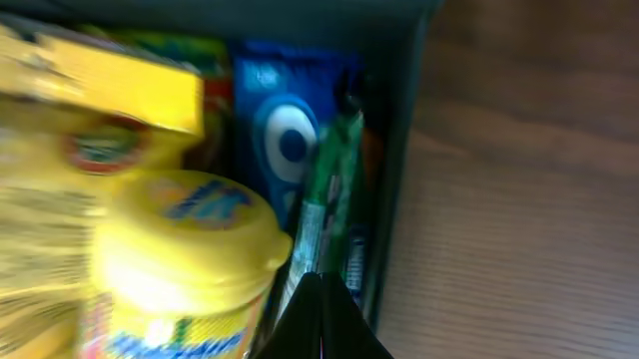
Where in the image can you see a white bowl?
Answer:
Not in view
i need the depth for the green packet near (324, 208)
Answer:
12.9 cm
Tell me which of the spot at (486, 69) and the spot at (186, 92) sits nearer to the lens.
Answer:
The spot at (186, 92)
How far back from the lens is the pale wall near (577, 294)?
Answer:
No pale wall in view
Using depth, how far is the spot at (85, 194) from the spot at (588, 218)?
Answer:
21.5 cm
